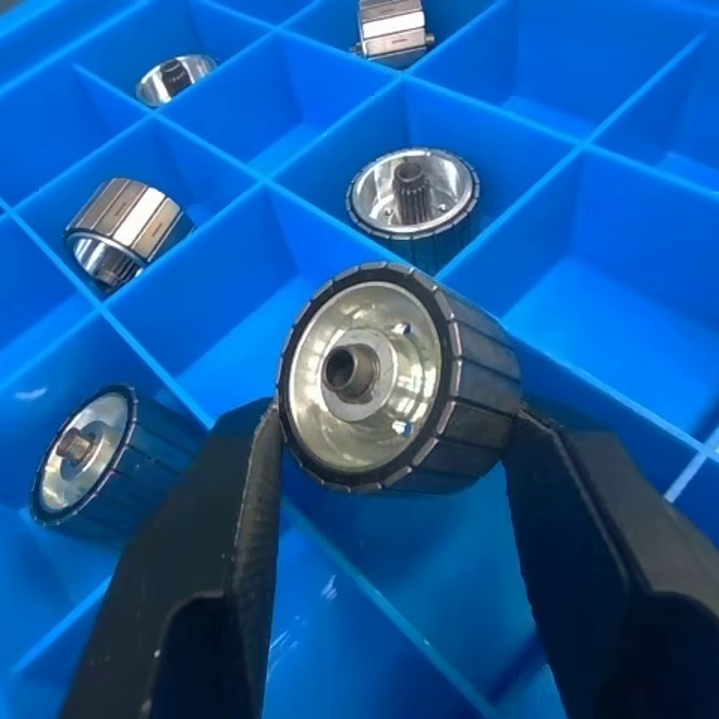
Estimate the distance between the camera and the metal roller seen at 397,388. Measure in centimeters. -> 9.1
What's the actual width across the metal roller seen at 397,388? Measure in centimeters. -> 4.2
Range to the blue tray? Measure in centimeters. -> 14.8
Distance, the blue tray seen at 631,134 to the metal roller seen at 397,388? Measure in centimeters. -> 10.8
